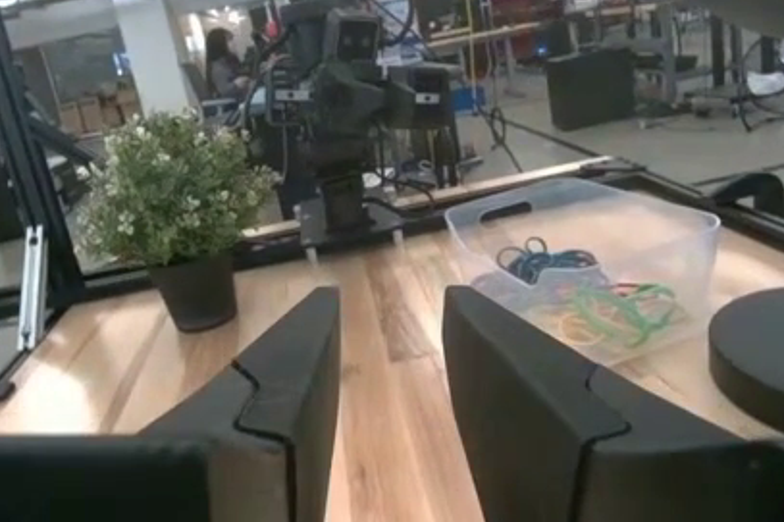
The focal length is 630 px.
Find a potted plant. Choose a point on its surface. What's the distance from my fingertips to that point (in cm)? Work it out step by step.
Where the fingertips would meet: pixel (395, 309), depth: about 10.9 cm
Potted plant: pixel (180, 191), depth: about 54.8 cm
Forward = object depth - fingertip depth = 54.8 - 10.9 = 43.9 cm
Right of the fingertips: about -14.5 cm
Down from the fingertips: about -2.8 cm
Straight-line distance = sqrt(forward^2 + right^2 + down^2) = sqrt(43.9^2 + (-14.5)^2 + (-2.8)^2) = 46.3 cm
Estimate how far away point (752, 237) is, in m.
0.580
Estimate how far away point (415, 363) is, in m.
0.489
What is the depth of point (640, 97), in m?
4.603
